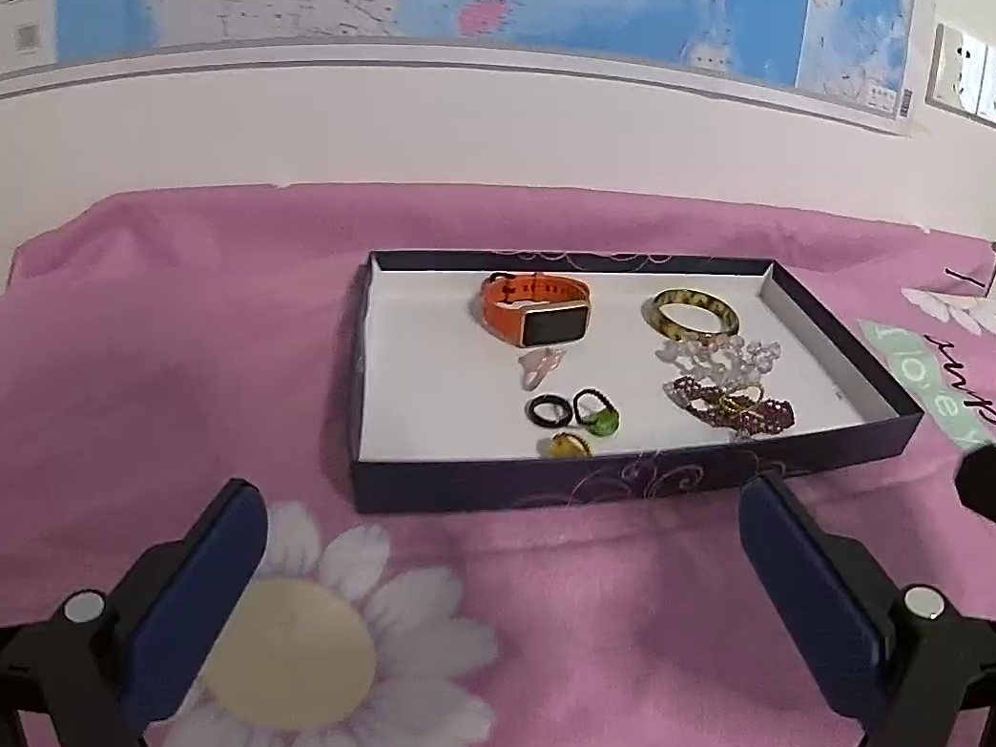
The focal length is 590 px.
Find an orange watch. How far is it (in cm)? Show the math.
Position in the image: (535, 312)
Edge pixels: (482, 310), (590, 310)
Apparent size = 590 − 482 = 108 px
Real size ≈ 6.3 cm
Distance = focal length × real size / apparent size = 590 × 6.3 / 108 = 34.4 cm
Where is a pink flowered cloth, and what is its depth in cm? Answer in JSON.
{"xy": [556, 721], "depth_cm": 15.7}
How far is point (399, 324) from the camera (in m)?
0.350
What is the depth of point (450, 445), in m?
0.268
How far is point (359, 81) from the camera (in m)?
0.409
